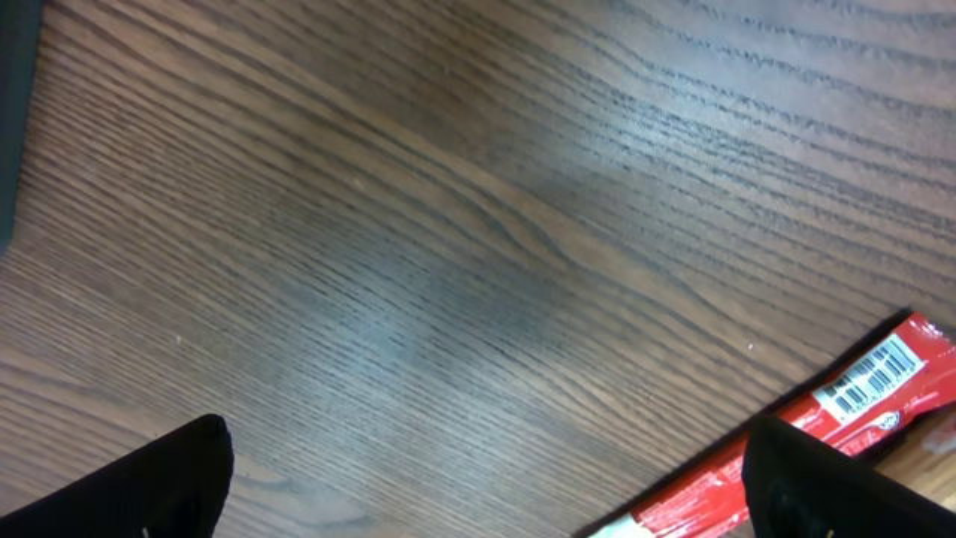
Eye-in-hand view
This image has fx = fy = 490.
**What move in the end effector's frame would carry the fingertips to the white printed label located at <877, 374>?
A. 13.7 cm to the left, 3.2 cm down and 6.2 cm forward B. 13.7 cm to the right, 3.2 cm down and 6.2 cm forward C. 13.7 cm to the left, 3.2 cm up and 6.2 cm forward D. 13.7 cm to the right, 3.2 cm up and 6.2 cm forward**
B. 13.7 cm to the right, 3.2 cm down and 6.2 cm forward

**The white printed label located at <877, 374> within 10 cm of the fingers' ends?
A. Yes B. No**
B. No

